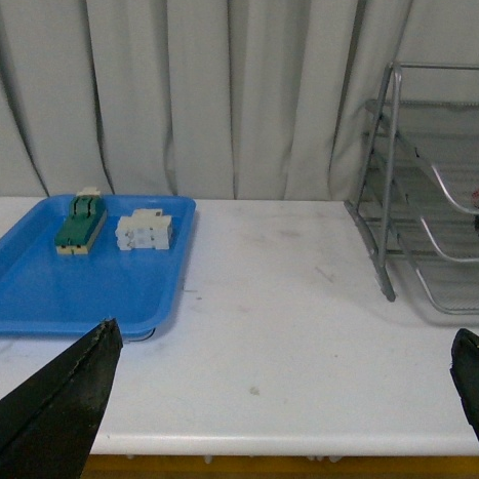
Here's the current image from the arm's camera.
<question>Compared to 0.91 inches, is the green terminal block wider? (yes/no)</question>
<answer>yes</answer>
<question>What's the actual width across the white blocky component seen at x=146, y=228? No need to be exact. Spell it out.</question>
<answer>three inches</answer>
